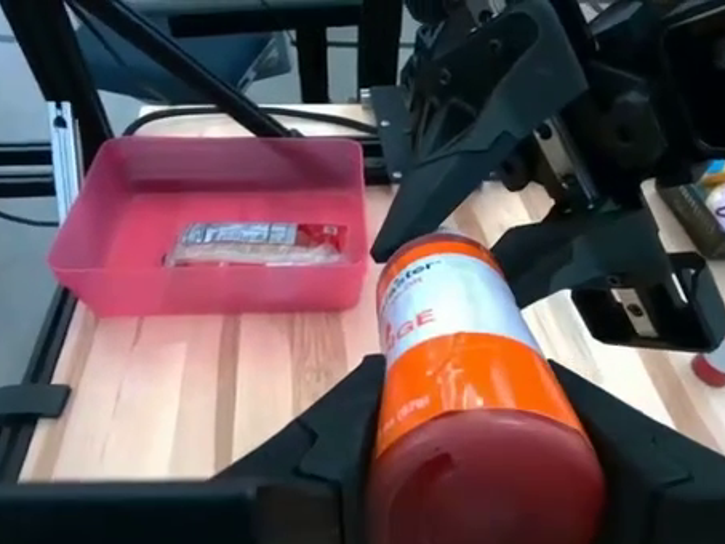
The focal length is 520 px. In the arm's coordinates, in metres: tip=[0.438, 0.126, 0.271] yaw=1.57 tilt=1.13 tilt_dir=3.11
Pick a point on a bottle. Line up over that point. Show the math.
Bottle: pixel (460, 368)
Going straight down, the gripper lands at: (464, 378)
Error right in the picture ≈ -0.006 m
Error up in the picture ≈ -0.017 m
Picture right, in the arm's axes = (cos(yaw), sin(yaw)) = (cos(1.57), sin(1.57)) = (0.001, 1.000)
Picture up, in the arm's axes = (-sin(yaw), cos(yaw)) = (-1.000, 0.001)
Move = error right * picture right + error up * picture up = -0.006 * (0.001, 1.000) + (-0.017) * (-1.000, 0.001) = (0.017, -0.006) m
Goal = tip + move = (0.438, 0.126) + (0.017, -0.006) = (0.455, 0.120) m
Length of the move = sqrt(0.017^2 + (-0.006)^2) = 0.018 m
Lined up to begin with (within 0.02 m)? 0.018 < 0.02, so yes
